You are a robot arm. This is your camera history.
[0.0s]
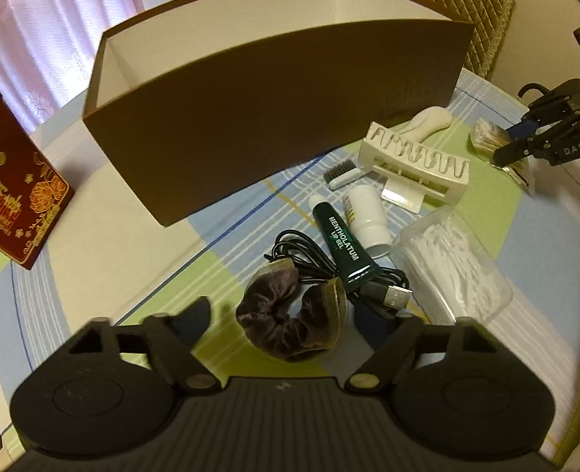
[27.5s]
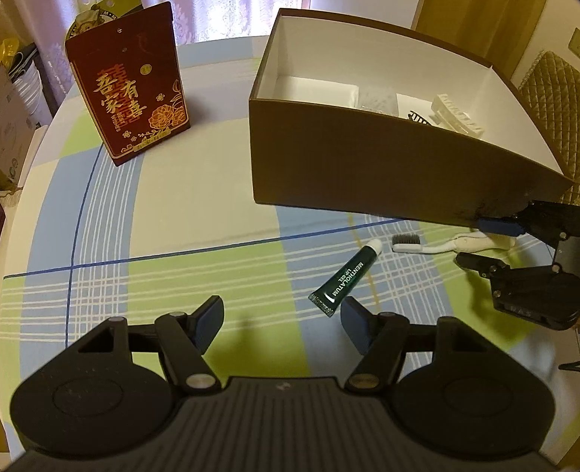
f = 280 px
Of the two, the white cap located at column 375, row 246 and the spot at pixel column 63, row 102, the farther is the spot at pixel column 63, row 102.
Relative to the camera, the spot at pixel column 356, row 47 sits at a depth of 322 millimetres.
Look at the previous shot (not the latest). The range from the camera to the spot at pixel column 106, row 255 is 205 millimetres.
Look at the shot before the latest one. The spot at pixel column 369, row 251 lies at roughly 176 millimetres from the camera.
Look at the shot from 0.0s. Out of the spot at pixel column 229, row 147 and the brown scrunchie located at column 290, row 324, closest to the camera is the brown scrunchie located at column 290, row 324.
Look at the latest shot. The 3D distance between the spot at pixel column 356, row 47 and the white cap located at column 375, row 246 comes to 285 millimetres.
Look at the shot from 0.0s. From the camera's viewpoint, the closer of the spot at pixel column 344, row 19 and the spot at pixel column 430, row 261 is the spot at pixel column 430, row 261.
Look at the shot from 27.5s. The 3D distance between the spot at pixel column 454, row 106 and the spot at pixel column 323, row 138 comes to 276 millimetres.
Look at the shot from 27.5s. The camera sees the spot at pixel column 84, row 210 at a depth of 249 millimetres.
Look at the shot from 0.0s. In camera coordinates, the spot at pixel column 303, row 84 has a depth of 167 millimetres.
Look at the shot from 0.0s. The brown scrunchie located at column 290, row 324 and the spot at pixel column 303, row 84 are 149 millimetres apart.
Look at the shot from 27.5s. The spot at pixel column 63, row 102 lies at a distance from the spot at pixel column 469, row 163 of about 616 millimetres.
